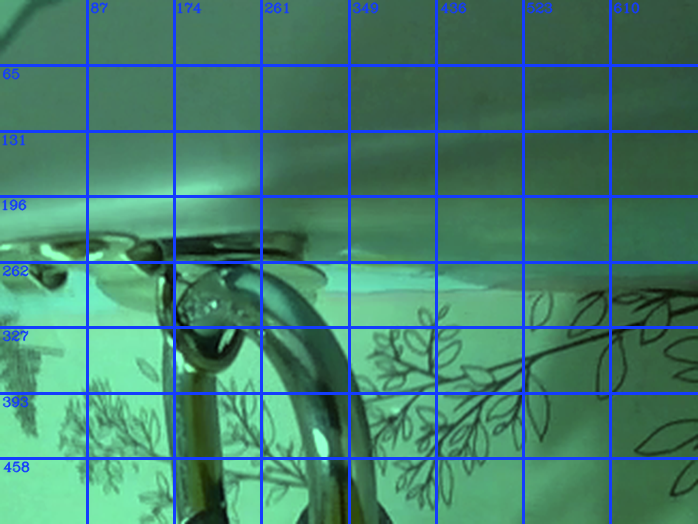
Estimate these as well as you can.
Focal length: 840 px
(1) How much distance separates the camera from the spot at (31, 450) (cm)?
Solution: It's 14.7 cm away.
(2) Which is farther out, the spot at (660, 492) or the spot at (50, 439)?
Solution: The spot at (50, 439).
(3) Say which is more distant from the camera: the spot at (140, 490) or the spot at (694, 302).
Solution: I think the spot at (140, 490).
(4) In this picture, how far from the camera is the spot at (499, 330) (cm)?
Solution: The spot at (499, 330) sits about 10.4 cm away.
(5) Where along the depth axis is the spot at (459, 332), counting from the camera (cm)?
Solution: 10.7 cm or so.
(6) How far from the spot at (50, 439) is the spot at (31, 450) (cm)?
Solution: I get 0.6 cm.
